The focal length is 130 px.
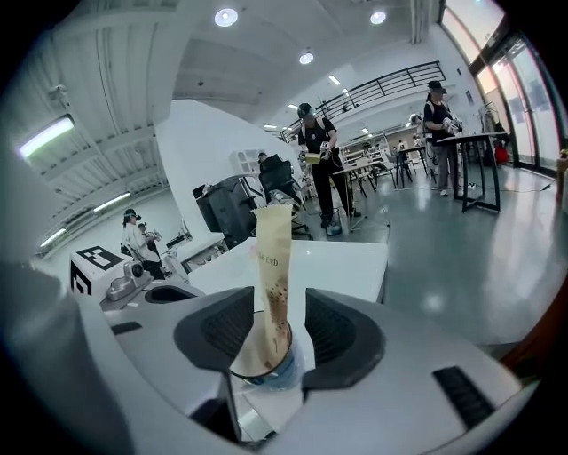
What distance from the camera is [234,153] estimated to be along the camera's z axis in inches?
112.06

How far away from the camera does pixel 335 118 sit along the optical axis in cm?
436.7

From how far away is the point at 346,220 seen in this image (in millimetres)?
1693

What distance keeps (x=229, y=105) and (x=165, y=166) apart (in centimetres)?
539.5

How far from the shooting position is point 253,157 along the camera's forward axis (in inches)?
125.47

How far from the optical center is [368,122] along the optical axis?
393.7 cm

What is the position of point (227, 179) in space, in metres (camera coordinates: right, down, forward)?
(-0.717, -0.593, 1.620)

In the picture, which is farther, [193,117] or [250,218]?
[193,117]

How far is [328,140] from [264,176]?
0.963m

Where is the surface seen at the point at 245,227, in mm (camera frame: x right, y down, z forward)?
(-479, 28, 1672)

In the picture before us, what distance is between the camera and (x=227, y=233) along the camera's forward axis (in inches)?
68.75

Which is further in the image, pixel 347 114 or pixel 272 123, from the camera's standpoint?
pixel 272 123

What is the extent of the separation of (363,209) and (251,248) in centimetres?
180.9

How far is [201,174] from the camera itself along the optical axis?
2390mm

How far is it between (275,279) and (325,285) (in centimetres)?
21.0

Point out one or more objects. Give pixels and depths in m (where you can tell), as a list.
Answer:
- blue band [267, 367]
- tall beige paper wrapper [272, 259]: 0.105 m

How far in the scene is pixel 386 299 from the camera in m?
0.572

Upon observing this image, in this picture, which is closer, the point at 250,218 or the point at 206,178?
the point at 250,218
